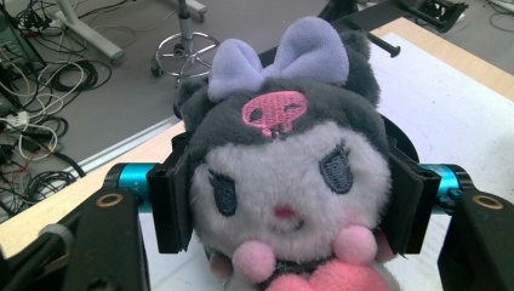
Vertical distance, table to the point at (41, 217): 0.00 m
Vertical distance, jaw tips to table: 0.21 m
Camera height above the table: 0.31 m
